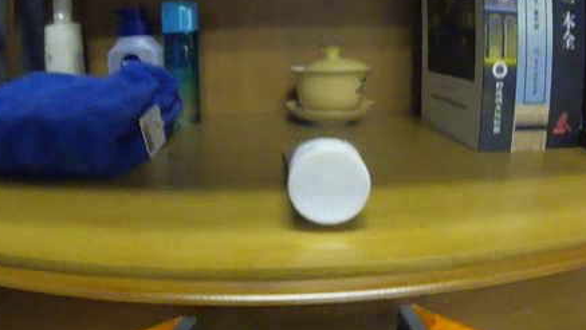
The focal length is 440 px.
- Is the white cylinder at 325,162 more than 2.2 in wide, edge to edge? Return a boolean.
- false
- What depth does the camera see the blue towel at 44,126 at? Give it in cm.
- ~26.3 cm
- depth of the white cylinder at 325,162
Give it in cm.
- ~19.8 cm
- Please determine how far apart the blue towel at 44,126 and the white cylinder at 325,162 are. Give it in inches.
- ~7.7 in
